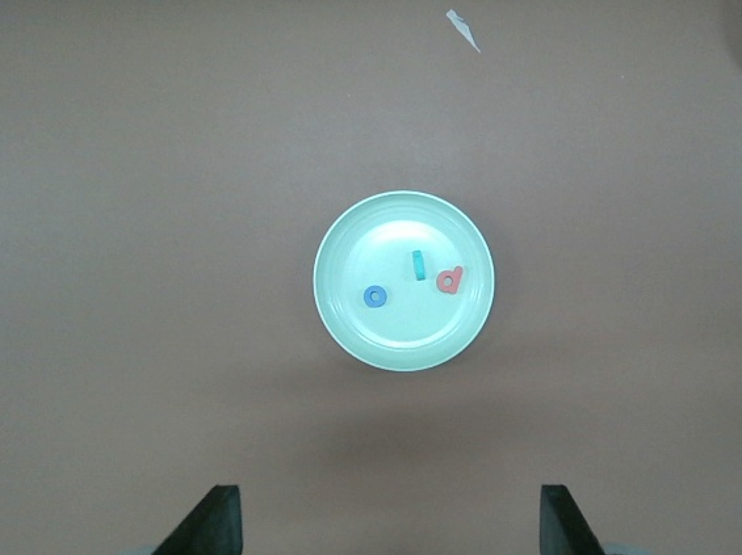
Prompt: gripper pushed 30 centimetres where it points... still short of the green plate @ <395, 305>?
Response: yes

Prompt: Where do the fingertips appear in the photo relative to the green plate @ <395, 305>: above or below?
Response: below

